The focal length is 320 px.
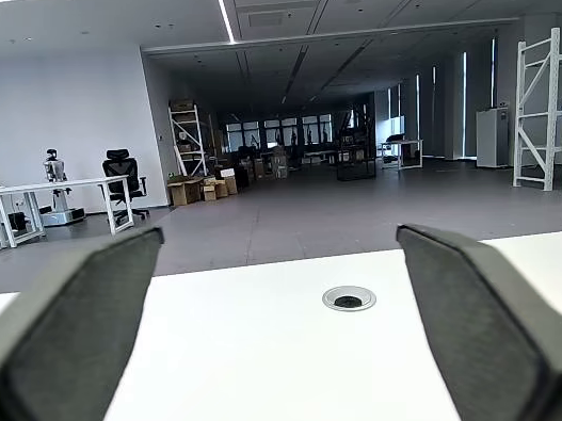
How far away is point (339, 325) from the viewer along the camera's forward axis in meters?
0.339

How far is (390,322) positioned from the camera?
13.15 inches

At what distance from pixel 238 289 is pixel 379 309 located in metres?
0.198

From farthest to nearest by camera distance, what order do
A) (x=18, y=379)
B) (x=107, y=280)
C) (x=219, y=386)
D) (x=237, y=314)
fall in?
(x=237, y=314)
(x=219, y=386)
(x=107, y=280)
(x=18, y=379)

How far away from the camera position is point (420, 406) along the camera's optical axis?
8.65 inches

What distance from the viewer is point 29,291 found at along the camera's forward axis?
0.220 ft

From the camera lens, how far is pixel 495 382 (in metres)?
0.059

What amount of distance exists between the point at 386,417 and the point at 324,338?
0.358 ft

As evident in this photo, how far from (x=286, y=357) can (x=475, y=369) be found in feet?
0.844

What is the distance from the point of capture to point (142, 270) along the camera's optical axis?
0.091m

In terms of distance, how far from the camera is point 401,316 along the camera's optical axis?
34.4 centimetres

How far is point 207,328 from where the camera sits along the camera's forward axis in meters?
0.364

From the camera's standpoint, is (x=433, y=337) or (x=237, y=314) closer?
(x=433, y=337)

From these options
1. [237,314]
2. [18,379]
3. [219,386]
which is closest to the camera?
[18,379]

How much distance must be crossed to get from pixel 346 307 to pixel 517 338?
0.339m

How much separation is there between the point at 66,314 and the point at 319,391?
9.13 inches

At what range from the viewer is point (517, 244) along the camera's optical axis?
501mm

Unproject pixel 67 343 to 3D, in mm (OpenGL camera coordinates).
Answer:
(-42, -27, -66)

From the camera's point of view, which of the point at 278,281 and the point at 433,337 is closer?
the point at 433,337

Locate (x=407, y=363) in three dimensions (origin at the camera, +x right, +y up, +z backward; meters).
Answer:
(0.110, -0.133, -0.266)

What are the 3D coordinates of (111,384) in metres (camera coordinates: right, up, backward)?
(-0.040, -0.041, -0.077)

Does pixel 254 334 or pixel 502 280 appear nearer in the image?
pixel 502 280

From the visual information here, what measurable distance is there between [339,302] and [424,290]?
32.3 centimetres
